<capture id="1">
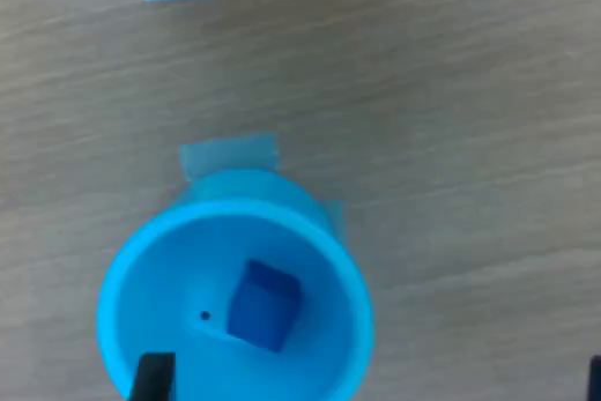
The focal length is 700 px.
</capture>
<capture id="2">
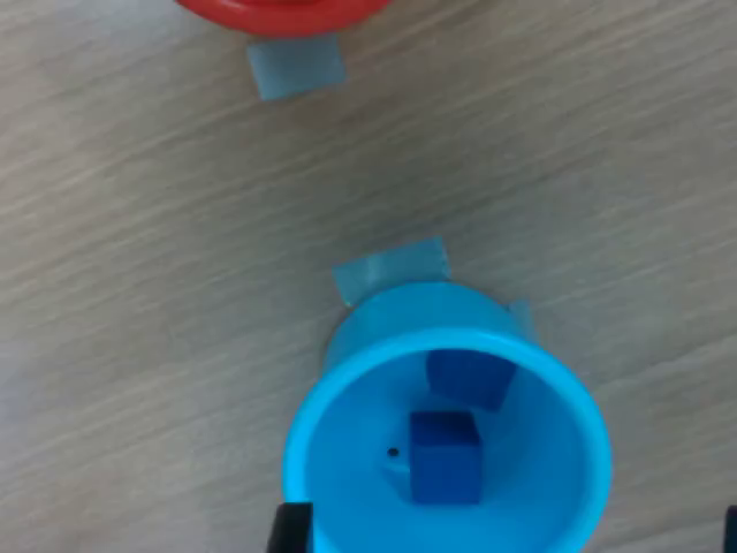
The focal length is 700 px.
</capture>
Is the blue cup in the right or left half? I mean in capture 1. left
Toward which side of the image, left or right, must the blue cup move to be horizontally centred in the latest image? left
